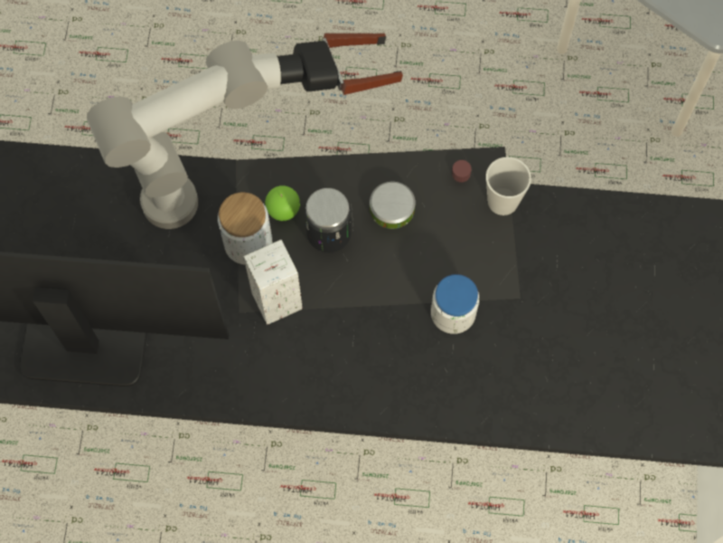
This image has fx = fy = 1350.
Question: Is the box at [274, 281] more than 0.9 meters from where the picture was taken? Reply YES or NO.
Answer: YES.

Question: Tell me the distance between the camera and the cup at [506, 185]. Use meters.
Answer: 2.55

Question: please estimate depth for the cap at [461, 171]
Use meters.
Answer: 2.56

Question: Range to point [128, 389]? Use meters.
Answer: 2.43

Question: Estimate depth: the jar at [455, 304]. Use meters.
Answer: 2.38

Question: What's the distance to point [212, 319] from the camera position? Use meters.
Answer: 2.29

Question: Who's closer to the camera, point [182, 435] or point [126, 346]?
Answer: point [126, 346]

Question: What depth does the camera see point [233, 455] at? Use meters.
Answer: 3.25

